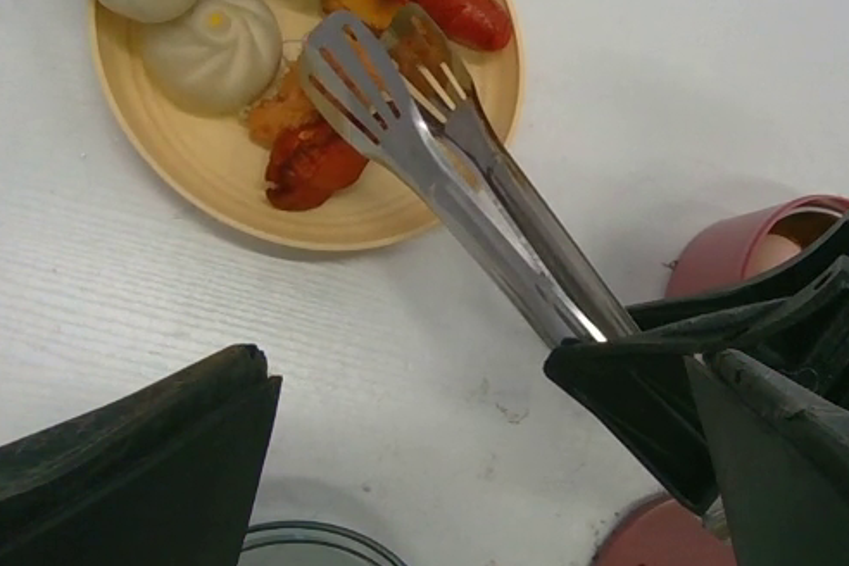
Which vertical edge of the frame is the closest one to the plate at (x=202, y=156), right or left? left
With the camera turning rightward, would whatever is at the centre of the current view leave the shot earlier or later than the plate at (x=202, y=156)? later
